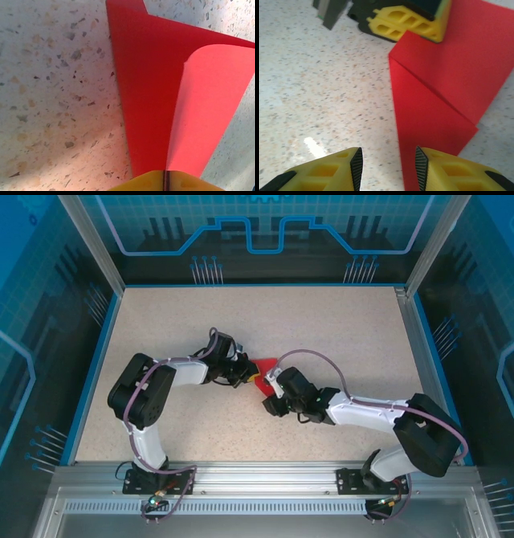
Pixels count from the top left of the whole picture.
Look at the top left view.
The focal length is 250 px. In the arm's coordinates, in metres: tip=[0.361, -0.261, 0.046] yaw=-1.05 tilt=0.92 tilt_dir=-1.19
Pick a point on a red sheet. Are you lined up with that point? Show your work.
Red sheet: at (169, 80)
Going straight down, the gripper lands at: (105, 143)
Error right in the image ≈ 0.007 m
Error up in the image ≈ 0.040 m
Image right, in the arm's axes = (cos(yaw), sin(yaw)) = (cos(-1.05), sin(-1.05)) = (0.498, -0.867)
Image up, in the arm's axes = (-sin(yaw), cos(yaw)) = (0.867, 0.498)
Move = error right × image right + error up × image up = 0.007 × (0.498, -0.867) + 0.040 × (0.867, 0.498) = (0.038, 0.014) m
Target = tip + move = (0.361, -0.261) + (0.038, 0.014) = (0.399, -0.247) m
Distance to move = √(0.038² + 0.014²) = 0.040 m
Lined up (within 0.02 m)? 0.040 ≥ 0.02, so no
